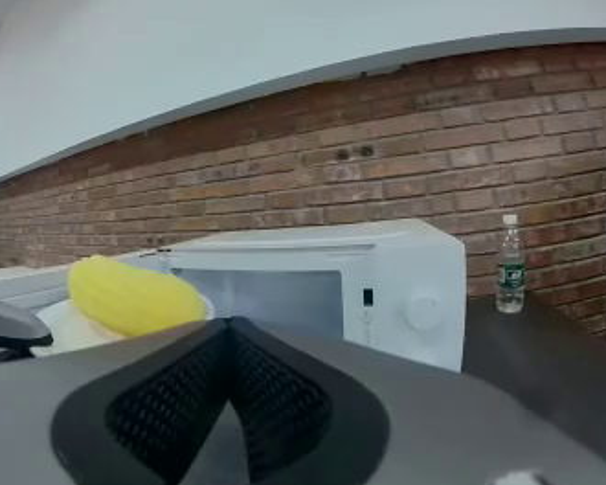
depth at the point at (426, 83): 69.6 cm
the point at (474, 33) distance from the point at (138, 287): 85.7 cm
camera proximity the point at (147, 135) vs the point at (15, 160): the point at (147, 135)
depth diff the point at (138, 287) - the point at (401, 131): -54.8 cm
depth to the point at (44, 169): 117.6 cm
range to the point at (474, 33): 54.3 cm
